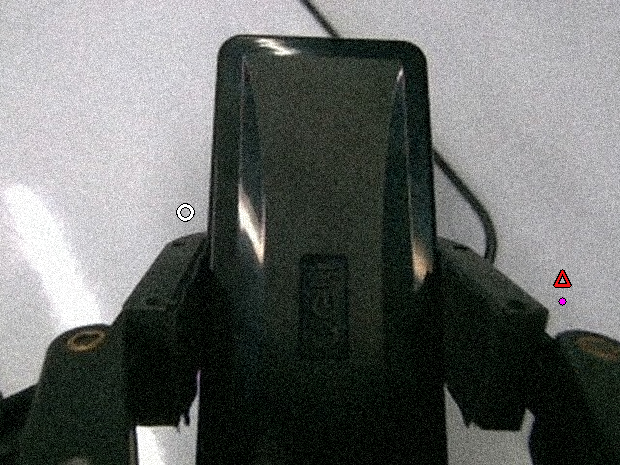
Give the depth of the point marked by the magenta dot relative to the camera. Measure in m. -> 0.144 metres
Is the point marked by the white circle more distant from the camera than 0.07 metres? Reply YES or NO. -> YES
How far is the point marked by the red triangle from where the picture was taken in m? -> 0.146 metres
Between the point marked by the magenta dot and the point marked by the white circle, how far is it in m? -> 0.128 metres
